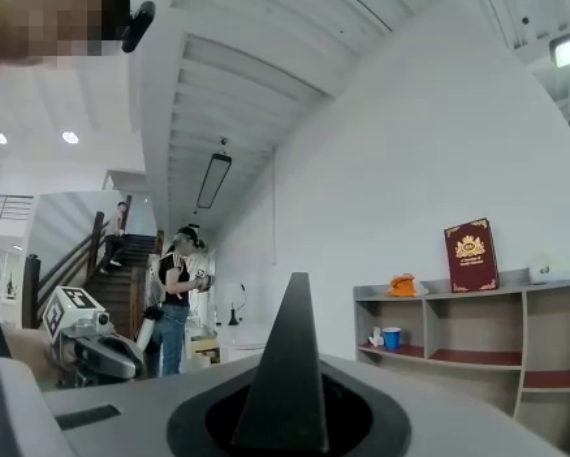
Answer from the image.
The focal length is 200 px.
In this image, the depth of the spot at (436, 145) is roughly 0.70m.
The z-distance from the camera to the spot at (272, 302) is 1.71m.
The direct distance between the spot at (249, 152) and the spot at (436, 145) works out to 2.01m.
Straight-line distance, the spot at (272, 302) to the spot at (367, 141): 1.48m.
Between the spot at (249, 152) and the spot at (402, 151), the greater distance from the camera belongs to the spot at (249, 152).
